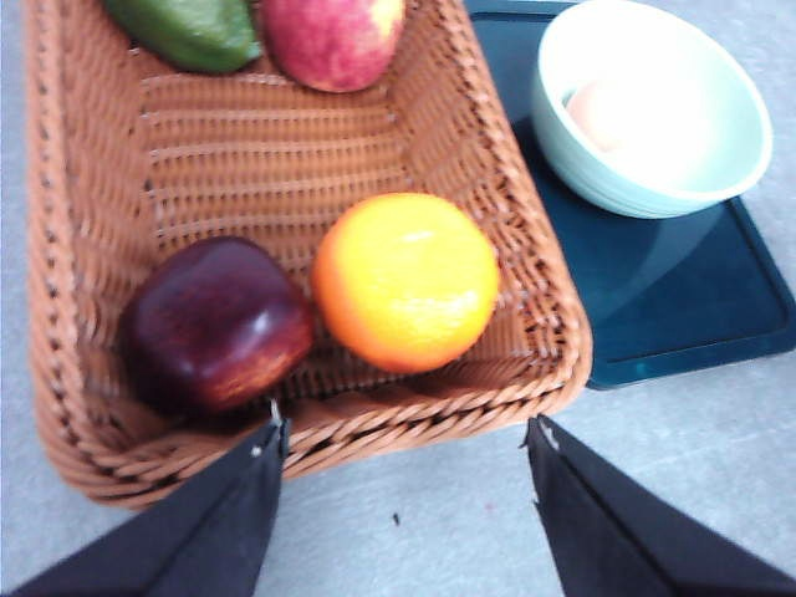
In a NumPy image array indexed as img[row, col] with row 0 at the top, is the row index of the red apple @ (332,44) larger than that of the dark purple fruit @ (217,323)?
no

In image coordinates where y increases downward, which object has the smaller y value: the dark purple fruit @ (217,323) or the red apple?
the red apple

If I poke the dark purple fruit @ (217,323) on its left side, will it slide toward the centre of the photo?
yes

